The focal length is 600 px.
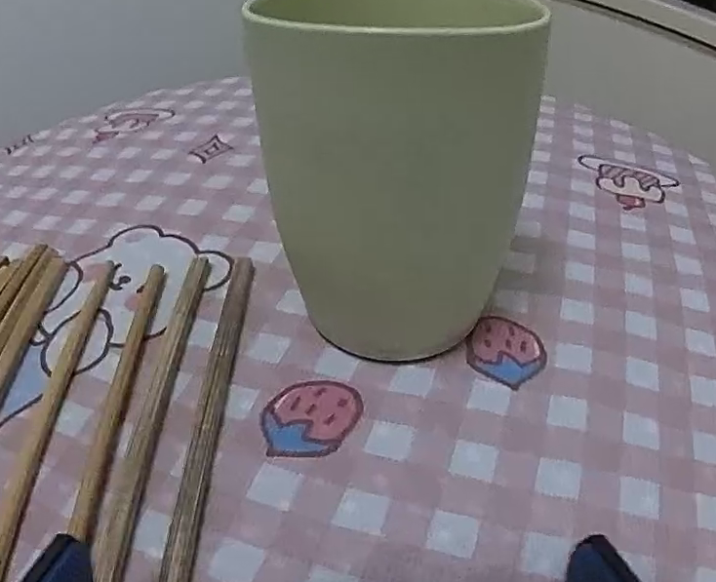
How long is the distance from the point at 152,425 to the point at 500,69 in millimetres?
130

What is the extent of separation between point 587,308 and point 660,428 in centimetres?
5.5

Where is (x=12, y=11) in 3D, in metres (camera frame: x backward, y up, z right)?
(-1.169, 0.708, -0.806)

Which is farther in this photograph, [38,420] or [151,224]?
[151,224]

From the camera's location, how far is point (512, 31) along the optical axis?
0.389 feet

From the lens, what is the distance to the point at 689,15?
367 millimetres

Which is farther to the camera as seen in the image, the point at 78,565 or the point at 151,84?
the point at 151,84

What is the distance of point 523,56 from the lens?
0.125m

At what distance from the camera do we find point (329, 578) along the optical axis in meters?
0.129

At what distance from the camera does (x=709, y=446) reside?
15.4 cm

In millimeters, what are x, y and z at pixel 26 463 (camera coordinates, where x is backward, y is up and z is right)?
(-151, -48, -96)

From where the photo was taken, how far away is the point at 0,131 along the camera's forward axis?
1.312m

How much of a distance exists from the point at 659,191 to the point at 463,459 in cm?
19.6

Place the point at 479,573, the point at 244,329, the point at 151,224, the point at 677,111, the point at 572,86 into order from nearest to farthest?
the point at 479,573, the point at 244,329, the point at 151,224, the point at 677,111, the point at 572,86

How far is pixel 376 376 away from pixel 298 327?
1.34 inches

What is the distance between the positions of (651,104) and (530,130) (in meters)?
0.360

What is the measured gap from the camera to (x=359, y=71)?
12.1 centimetres

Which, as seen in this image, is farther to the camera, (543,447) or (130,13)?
(130,13)

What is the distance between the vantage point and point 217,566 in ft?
0.430

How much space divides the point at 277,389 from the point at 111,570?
7.3 cm

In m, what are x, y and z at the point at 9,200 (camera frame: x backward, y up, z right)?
(-0.287, 0.055, -0.187)

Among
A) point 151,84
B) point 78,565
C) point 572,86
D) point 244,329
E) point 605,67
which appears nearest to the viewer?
point 78,565

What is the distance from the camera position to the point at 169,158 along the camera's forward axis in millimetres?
305
